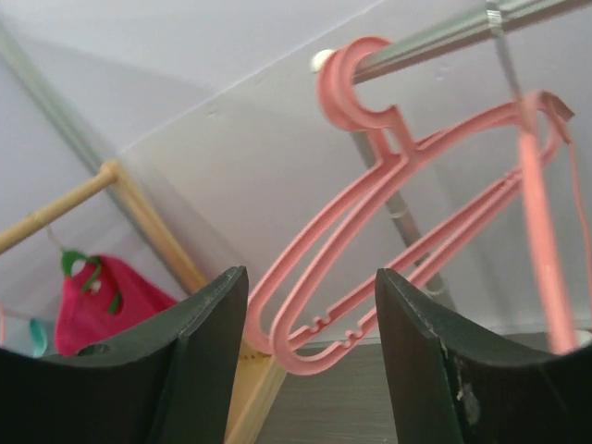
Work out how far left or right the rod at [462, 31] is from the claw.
The lateral offset of the rod at [462, 31] from the gripper fingertips is 3.7 in right.
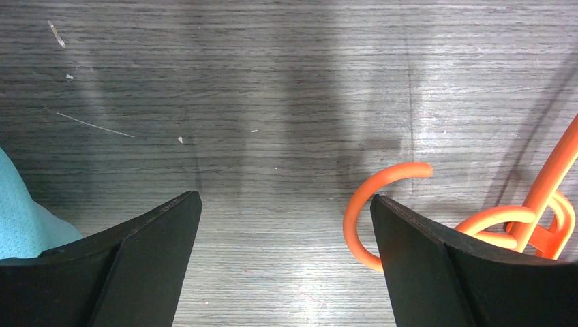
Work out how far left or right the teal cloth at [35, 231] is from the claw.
The lateral offset of the teal cloth at [35, 231] from the gripper fingertips is 3.1 in left.
